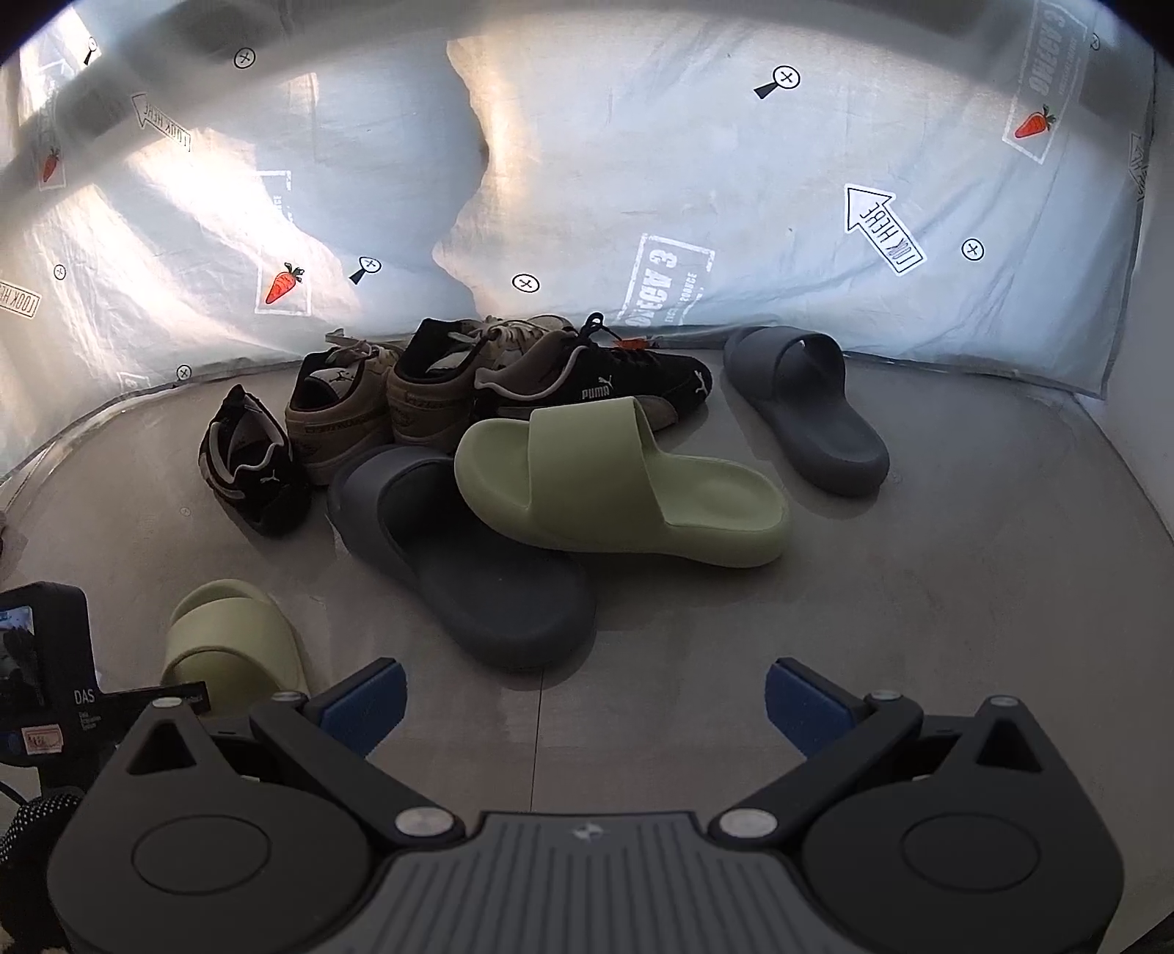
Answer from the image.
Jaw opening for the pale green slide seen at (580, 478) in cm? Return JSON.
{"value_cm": 10.2}
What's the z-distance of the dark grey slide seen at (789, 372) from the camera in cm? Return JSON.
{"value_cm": 49.9}
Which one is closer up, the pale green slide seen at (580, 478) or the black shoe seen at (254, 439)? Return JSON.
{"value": "pale green slide"}
